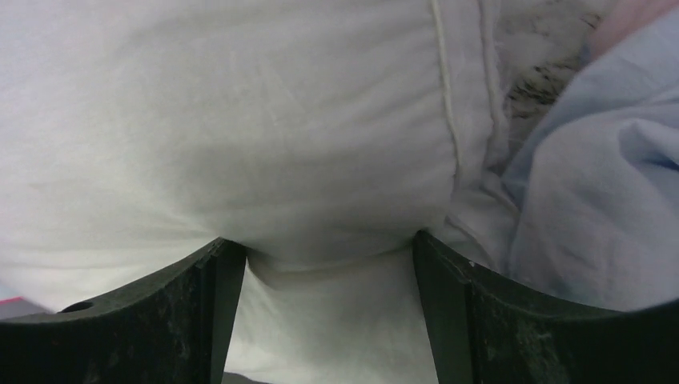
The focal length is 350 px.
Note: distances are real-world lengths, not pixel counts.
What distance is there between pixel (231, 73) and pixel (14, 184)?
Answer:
12.0 centimeters
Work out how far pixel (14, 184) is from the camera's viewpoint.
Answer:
15.4 centimeters
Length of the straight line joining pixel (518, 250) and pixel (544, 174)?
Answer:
3.1 centimeters
